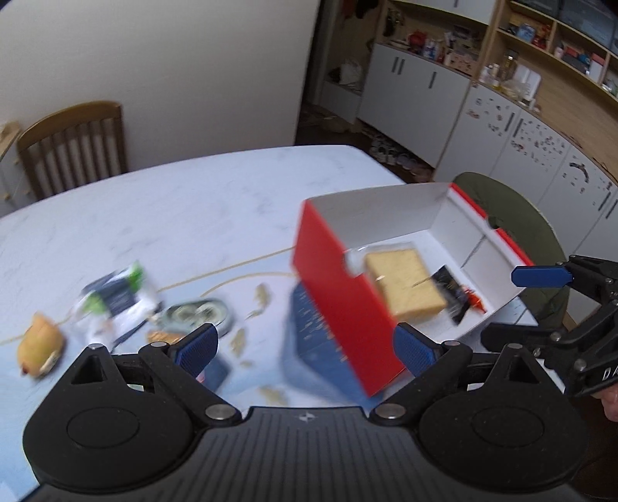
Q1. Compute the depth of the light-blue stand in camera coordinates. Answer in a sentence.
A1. No light-blue stand in view, so I can't say.

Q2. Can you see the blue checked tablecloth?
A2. no

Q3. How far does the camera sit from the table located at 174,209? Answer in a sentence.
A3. Measured from the camera, the table located at 174,209 is 42.9 centimeters away.

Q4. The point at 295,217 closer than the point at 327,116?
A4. yes

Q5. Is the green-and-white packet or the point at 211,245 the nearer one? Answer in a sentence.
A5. The nearer to the camera, of the green-and-white packet and the point at 211,245, is the green-and-white packet.

